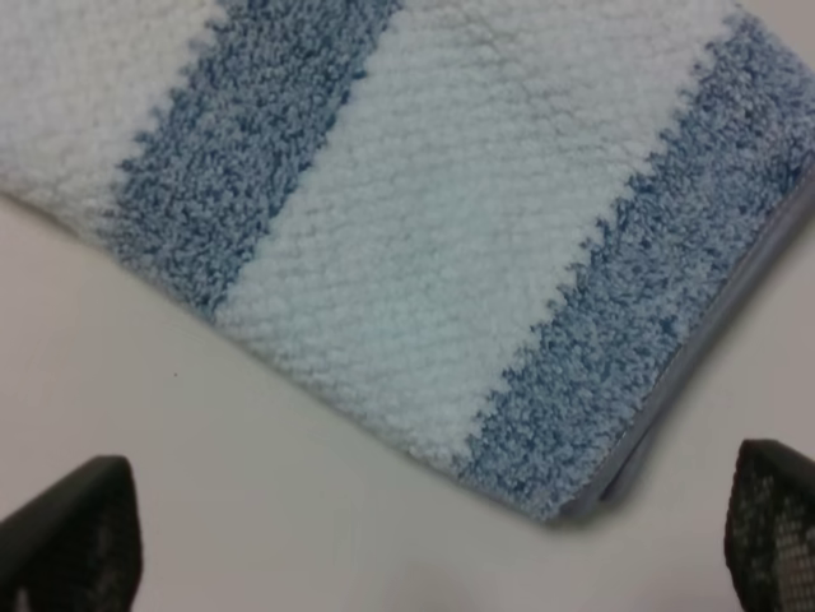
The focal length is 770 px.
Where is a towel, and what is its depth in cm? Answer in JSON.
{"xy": [420, 216], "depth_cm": 24.6}
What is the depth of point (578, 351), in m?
0.24
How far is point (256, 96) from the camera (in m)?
0.24
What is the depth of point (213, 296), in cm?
24.8
